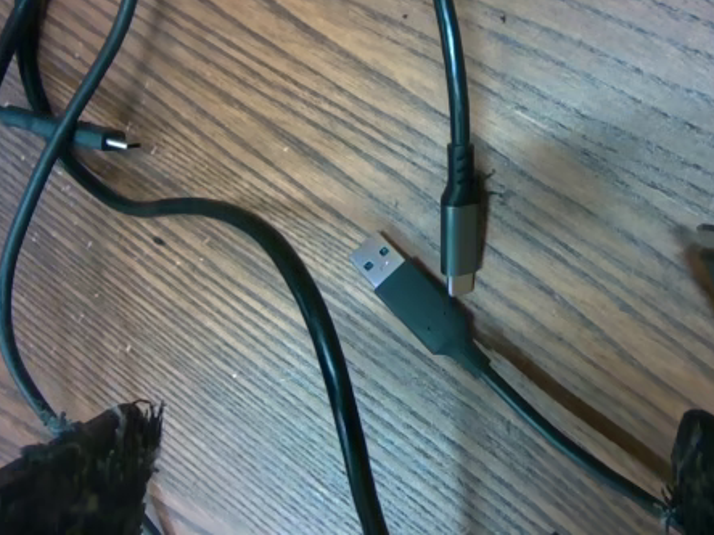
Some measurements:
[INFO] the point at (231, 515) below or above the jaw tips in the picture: below
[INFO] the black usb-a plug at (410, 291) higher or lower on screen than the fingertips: higher
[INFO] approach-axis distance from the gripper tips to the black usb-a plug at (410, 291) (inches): 2.2
